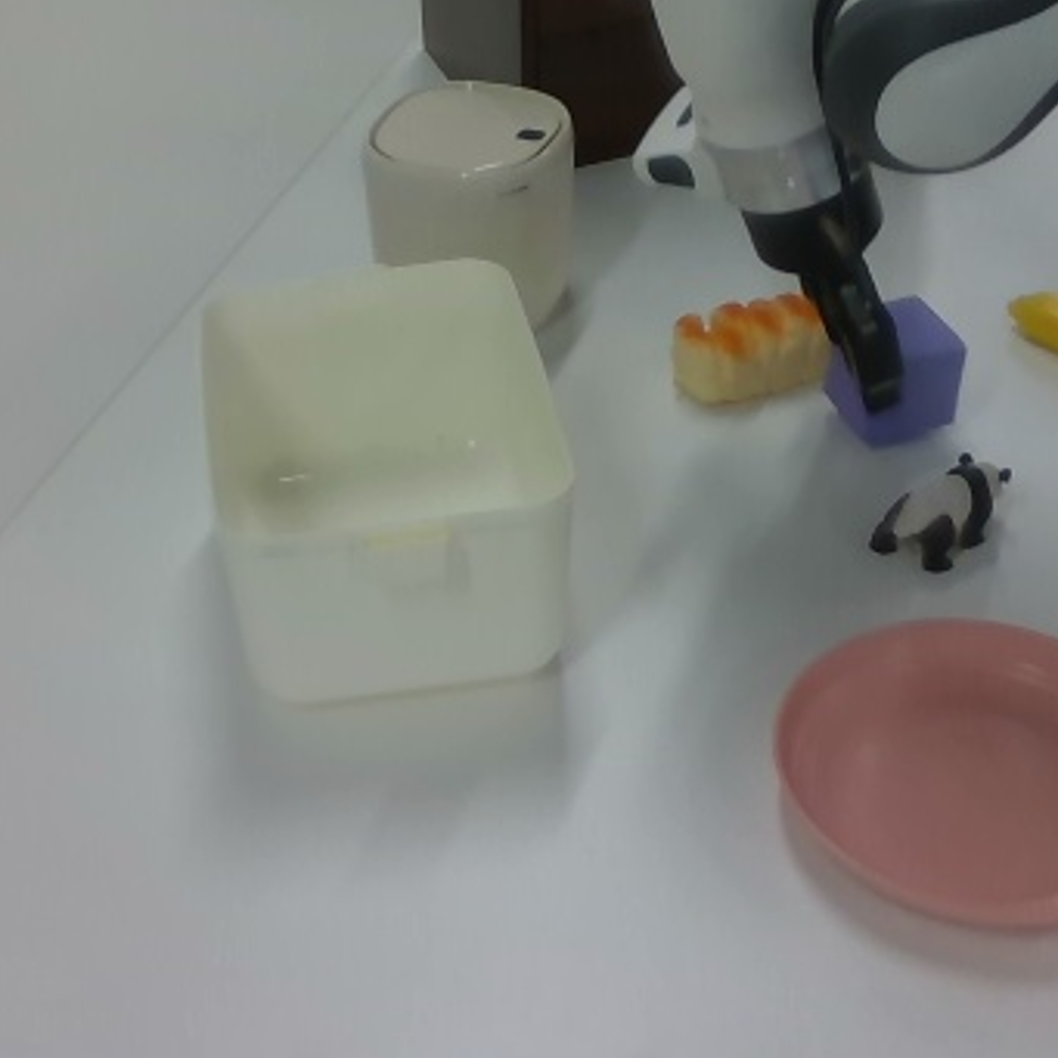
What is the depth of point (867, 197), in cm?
103.8
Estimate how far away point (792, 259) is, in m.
1.051
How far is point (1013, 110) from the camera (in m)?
0.860
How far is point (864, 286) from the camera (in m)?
1.061
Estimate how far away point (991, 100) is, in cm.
85.3
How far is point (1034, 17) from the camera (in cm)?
83.5
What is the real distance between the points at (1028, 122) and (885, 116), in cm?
6.8
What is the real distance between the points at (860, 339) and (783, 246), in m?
0.067
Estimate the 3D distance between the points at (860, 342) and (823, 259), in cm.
5.1
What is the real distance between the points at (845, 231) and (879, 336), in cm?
6.3
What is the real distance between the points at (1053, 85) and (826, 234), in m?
0.195
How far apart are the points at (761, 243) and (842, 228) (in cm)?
4.7
